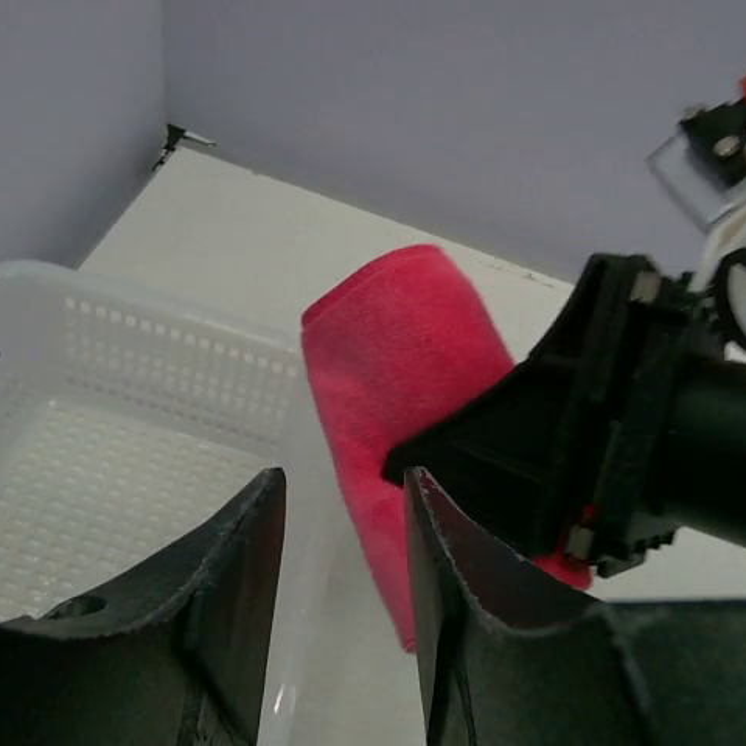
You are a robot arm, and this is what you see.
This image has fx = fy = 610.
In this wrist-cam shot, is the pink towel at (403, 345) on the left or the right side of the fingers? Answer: Right
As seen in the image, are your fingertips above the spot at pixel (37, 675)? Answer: Yes
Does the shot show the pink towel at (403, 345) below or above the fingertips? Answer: Above
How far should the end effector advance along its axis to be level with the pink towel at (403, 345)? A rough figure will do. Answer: 8 centimeters
